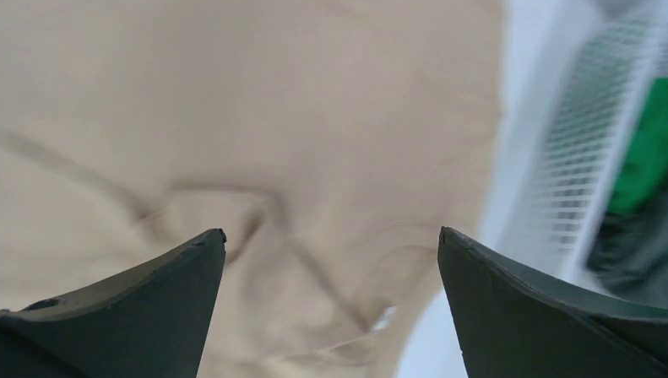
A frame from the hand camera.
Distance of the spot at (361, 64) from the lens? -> 31 centimeters
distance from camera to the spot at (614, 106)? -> 33 centimeters
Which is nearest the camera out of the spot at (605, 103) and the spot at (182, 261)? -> The spot at (182, 261)
